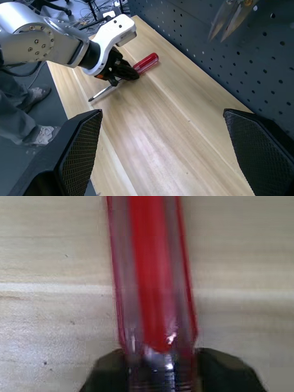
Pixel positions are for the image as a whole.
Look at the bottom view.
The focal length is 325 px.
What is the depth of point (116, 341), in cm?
11.0
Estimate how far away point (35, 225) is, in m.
0.12
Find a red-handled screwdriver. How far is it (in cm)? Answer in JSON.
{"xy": [150, 278], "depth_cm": 9.2}
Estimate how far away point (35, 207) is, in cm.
11.8
